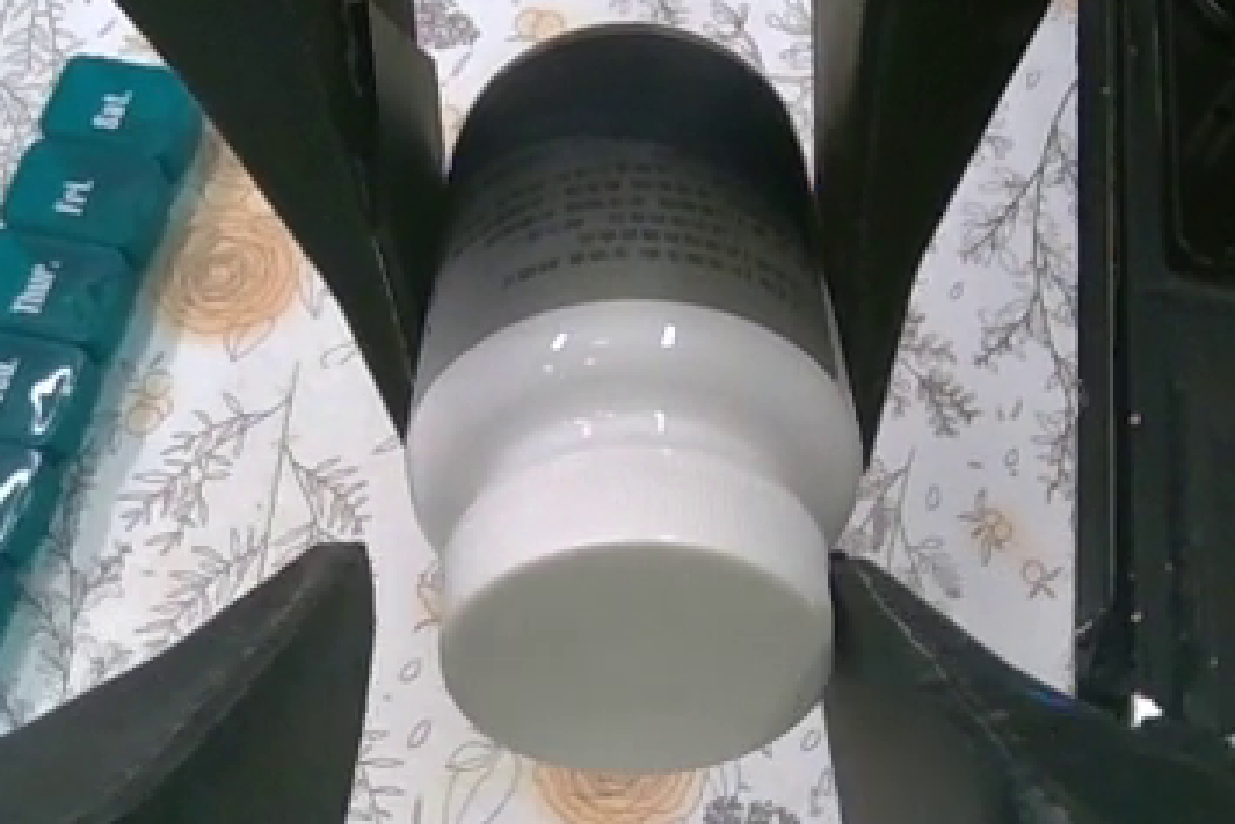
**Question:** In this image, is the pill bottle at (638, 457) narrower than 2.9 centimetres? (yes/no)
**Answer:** No.

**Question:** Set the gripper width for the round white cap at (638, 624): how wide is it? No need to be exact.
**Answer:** 4 centimetres.

